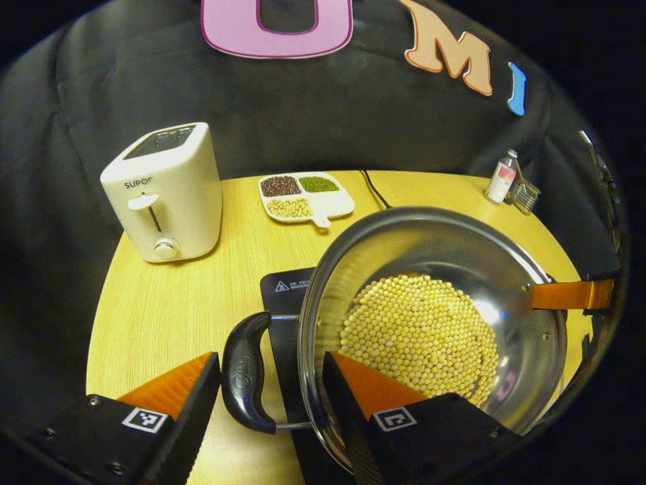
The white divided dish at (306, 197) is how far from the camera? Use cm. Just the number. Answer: 40.6
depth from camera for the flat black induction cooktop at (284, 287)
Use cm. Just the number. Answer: 22.6
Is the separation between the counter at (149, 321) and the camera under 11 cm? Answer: no
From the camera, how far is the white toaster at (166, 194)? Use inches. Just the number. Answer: 8.0
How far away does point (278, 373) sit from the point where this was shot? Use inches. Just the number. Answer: 6.4
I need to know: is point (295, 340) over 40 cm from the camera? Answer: no
